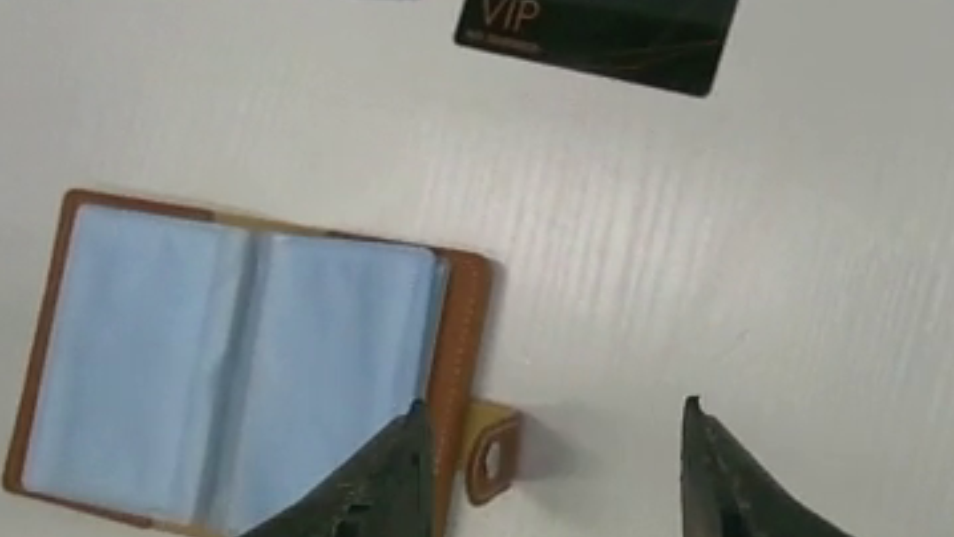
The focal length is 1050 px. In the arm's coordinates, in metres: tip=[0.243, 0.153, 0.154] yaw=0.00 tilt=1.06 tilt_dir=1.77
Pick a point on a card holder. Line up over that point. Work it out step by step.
Card holder: at (203, 333)
Going straight down, the gripper lands at: (746, 453)
Offset right in the picture ≈ -0.167 m
Offset up in the picture ≈ 0.039 m
Picture right, in the arm's axes = (cos(yaw), sin(yaw)) = (cos(0.00), sin(0.00)) = (1.000, 0.000)
Picture up, in the arm's axes = (-sin(yaw), cos(yaw)) = (0.000, 1.000)
Move = offset right × picture right + offset up × picture up = -0.167 × (1.000, 0.000) + 0.039 × (0.000, 1.000) = (-0.167, 0.039) m
Target = tip + move = (0.243, 0.153) + (-0.167, 0.039) = (0.076, 0.192) m
Length of the move = √((-0.167)² + 0.039²) = 0.171 m
Lined up to begin with (within 0.02 m)? 0.171 ≥ 0.02, so no
